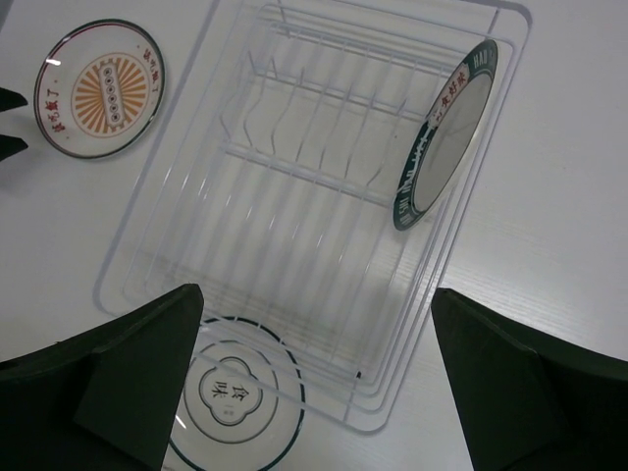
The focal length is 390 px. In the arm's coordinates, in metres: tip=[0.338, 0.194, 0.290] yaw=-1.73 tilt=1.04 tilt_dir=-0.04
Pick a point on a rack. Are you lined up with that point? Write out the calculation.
Rack: pixel (294, 226)
Where the gripper would land if lowered straight down: (366, 303)
Error right in the image: about -0.084 m
Error up in the image: about 0.092 m
Image right, in the arm's axes = (cos(yaw), sin(yaw)) = (cos(-1.73), sin(-1.73)) = (-0.159, -0.987)
Image up, in the arm's axes = (-sin(yaw), cos(yaw)) = (0.987, -0.159)
Move = error right * image right + error up * image up = -0.084 * (-0.159, -0.987) + 0.092 * (0.987, -0.159) = (0.104, 0.068) m
Target = tip + move = (0.338, 0.194) + (0.104, 0.068) = (0.442, 0.262) m
Length of the move = sqrt(0.104^2 + 0.068^2) = 0.124 m
Lined up (within 0.02 m)? 0.124 >= 0.02, so no
